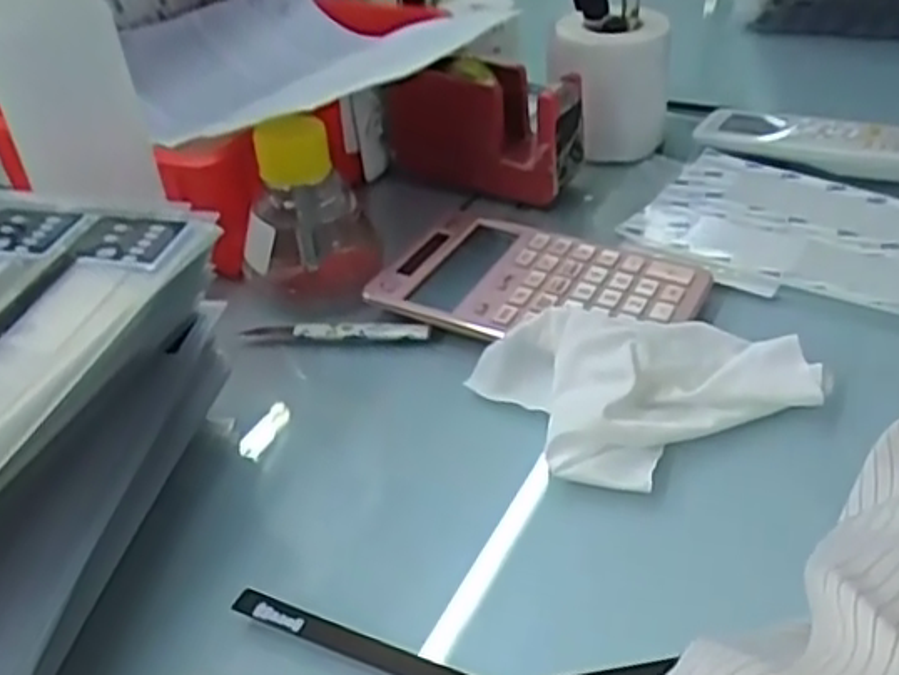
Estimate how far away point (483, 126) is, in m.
0.629
